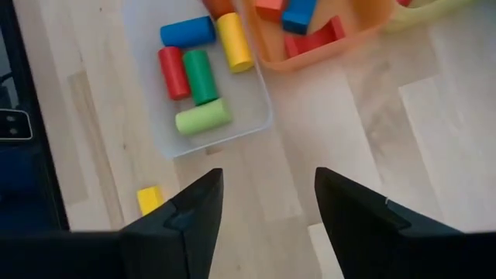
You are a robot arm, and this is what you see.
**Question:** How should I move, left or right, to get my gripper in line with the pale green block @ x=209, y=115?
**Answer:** Left

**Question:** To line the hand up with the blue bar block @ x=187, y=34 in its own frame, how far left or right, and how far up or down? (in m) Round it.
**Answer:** Left 0.08 m, then up 0.07 m

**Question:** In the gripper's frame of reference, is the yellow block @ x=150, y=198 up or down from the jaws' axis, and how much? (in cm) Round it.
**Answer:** Down 13 cm

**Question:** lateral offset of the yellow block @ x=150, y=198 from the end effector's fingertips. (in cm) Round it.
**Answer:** Left 13 cm

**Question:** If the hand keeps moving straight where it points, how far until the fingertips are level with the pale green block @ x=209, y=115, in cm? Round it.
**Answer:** 18 cm

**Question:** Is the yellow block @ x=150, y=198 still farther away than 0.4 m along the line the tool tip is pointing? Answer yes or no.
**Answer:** No

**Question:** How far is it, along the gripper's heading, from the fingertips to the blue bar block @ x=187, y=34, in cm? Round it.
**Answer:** 22 cm

